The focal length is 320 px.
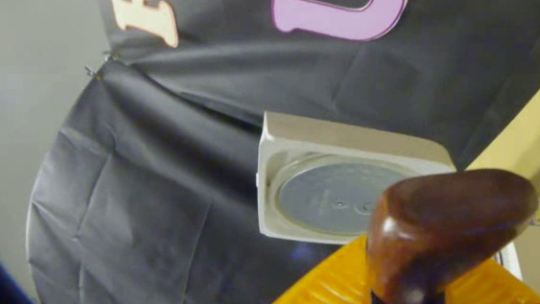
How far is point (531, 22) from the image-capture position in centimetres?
39.0

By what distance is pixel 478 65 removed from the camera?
1.743ft

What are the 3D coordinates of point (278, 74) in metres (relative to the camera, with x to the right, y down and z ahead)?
(0.017, -0.233, 0.820)

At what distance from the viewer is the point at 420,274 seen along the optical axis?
71 mm

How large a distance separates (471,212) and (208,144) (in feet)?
2.92

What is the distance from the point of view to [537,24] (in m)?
0.39

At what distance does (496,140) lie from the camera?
568 mm

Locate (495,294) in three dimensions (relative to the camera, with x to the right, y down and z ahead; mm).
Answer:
(65, 59, 74)

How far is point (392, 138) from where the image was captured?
26.0cm

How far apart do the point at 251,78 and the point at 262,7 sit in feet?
0.80

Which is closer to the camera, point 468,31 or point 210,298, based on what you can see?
point 468,31

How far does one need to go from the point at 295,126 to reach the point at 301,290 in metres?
0.18

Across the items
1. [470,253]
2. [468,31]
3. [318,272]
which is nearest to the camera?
[470,253]

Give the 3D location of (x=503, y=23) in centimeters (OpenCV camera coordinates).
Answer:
(44.0, -28.8, 42.8)

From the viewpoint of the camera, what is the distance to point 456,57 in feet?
1.79

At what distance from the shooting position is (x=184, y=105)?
3.221 ft

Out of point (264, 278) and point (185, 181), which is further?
point (185, 181)

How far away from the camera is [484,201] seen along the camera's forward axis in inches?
2.18

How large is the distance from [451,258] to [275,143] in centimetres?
21.8

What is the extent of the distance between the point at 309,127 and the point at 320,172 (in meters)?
0.07

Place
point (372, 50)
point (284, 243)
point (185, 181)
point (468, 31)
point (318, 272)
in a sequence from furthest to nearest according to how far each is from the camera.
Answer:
1. point (185, 181)
2. point (284, 243)
3. point (372, 50)
4. point (468, 31)
5. point (318, 272)

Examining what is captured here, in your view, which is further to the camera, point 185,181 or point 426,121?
point 185,181

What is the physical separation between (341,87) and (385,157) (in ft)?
1.73
